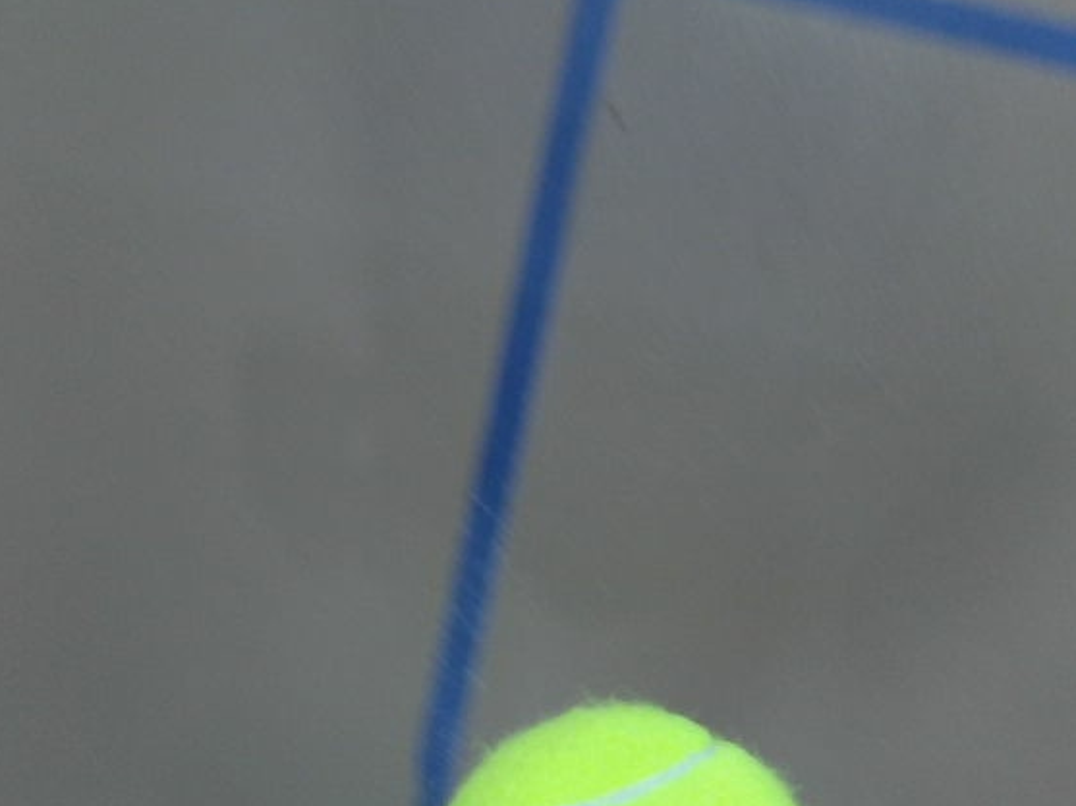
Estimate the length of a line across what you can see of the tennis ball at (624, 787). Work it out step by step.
Physical size ≈ 5.5 cm
Edge pixels: (460, 787), (787, 787)
Size in pixels = 787 - 460 = 327 px
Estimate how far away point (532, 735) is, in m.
0.16
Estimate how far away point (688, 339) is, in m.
0.23
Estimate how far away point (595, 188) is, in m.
0.23
